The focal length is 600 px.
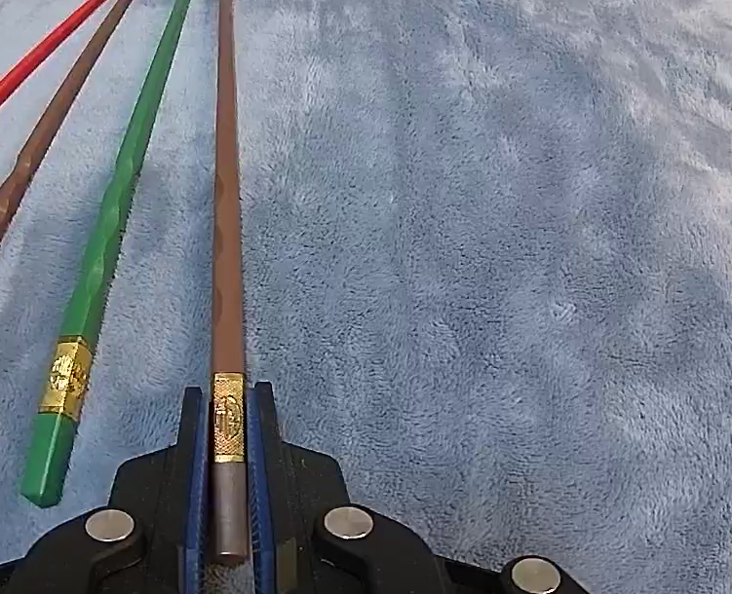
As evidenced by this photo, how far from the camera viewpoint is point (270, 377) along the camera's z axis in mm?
129

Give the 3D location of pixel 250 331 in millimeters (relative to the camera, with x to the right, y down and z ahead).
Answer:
(-26, 8, 135)

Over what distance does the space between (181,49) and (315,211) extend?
9.5cm

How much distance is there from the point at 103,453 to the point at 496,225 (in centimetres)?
10.8

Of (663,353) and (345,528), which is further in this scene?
(663,353)

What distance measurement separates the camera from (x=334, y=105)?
0.178 m

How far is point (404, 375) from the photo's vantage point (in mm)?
129

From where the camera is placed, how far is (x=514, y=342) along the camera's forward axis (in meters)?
0.134

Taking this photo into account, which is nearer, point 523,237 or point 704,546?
point 704,546

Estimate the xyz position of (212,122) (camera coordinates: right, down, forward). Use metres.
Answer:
(-0.046, -0.053, 0.174)

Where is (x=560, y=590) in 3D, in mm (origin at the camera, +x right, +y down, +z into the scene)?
(26, 36, 67)

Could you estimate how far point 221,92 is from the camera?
18.0 centimetres

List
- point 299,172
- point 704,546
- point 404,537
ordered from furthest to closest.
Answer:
point 299,172 > point 704,546 > point 404,537

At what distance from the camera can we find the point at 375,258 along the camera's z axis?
0.481 feet

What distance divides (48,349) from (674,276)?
0.517 feet

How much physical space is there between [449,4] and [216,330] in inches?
6.24

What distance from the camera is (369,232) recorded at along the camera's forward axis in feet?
0.495

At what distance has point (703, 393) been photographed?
12.5 cm

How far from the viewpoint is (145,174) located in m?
0.162

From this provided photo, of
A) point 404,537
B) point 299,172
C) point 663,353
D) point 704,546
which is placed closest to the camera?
point 404,537

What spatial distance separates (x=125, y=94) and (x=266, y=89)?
0.049m

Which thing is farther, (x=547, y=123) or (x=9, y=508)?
(x=547, y=123)

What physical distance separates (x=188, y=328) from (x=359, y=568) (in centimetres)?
8.0
